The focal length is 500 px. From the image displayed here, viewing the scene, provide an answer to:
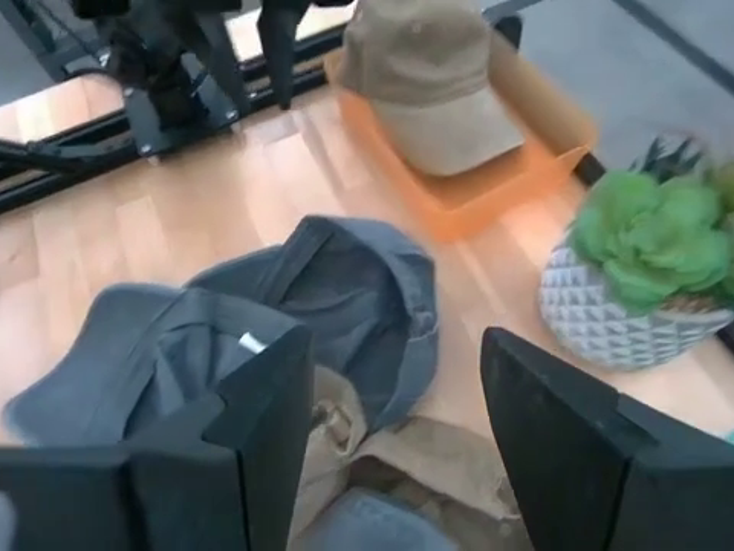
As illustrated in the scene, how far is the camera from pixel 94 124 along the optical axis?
0.617 metres

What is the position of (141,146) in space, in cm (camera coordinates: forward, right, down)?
(58.4, -27.1, -15.5)

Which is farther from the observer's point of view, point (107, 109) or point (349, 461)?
point (107, 109)

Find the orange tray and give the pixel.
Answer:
(539, 161)

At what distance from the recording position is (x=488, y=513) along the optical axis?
13.68 inches

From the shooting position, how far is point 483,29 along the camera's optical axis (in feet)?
1.664

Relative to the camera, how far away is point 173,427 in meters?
0.064

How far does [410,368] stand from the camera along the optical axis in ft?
1.227

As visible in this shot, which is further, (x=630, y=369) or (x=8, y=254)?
(x=8, y=254)

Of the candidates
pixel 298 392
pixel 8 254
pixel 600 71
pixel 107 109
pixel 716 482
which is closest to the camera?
pixel 716 482

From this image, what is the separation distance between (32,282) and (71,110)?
0.263 metres

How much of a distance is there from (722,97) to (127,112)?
1.836 meters

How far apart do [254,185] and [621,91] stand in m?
1.592

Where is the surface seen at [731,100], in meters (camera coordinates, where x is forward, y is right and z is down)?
(1.637, 1.186, -0.570)

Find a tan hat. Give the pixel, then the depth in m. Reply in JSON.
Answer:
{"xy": [428, 84], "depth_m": 0.506}

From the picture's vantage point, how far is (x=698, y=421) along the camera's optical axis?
416 mm

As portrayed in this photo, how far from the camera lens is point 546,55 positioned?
71.48 inches

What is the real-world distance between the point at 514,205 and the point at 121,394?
415 millimetres

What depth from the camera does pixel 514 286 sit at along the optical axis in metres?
0.489
